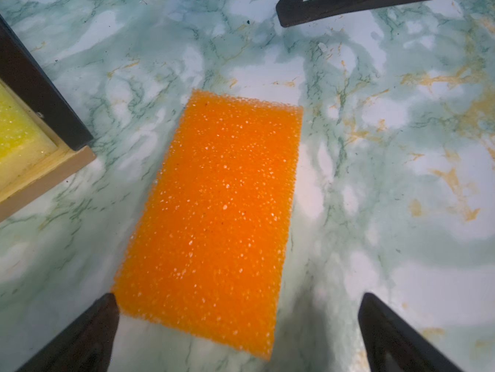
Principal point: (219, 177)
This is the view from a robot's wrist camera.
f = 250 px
Q1. What is the vector from the point where the gripper's fingertips close together to the orange sponge? Camera axes: x right, y down, z forward. Unit: m.
A1. [-0.014, -0.009, 0.006]

